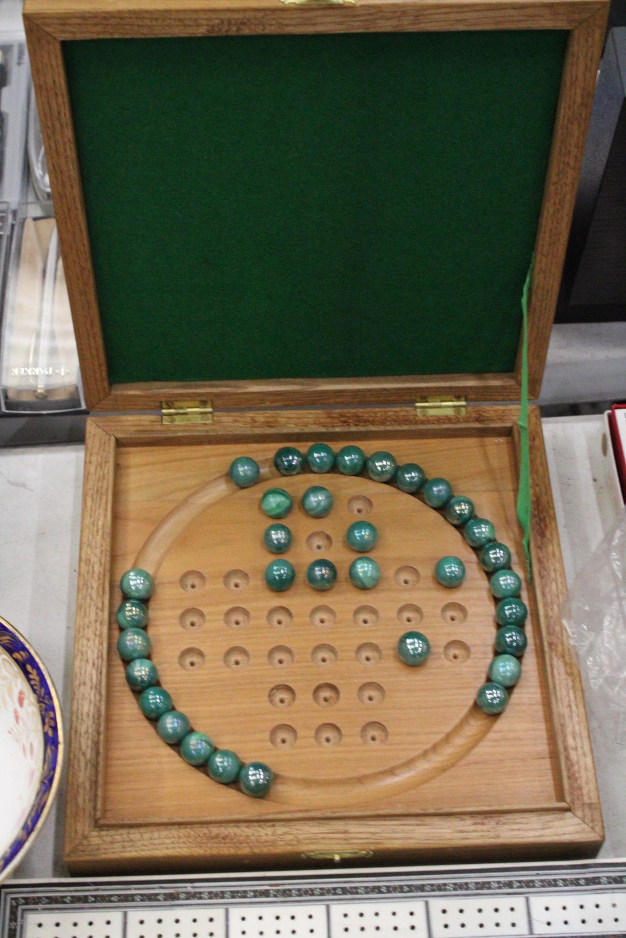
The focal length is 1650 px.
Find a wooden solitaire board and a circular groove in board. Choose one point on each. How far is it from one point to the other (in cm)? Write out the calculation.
Wooden solitaire board: pixel (317, 658), depth ≈ 85.4 cm
Circular groove in board: pixel (346, 620), depth ≈ 86.4 cm
Difference across the image ≈ 2.4 cm
Depth difference = 86.4 - 85.4 = 1.0 cm
Straight-line distance = √(difference across the image² + depth difference²) = √(2.4² + 1.0²) = 2.6 cm
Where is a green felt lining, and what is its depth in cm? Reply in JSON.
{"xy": [312, 200], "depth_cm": 83.1}
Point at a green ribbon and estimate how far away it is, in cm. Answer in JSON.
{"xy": [523, 434], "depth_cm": 88.3}
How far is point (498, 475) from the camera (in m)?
0.903
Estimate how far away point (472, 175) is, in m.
0.824
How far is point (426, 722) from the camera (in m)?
0.836
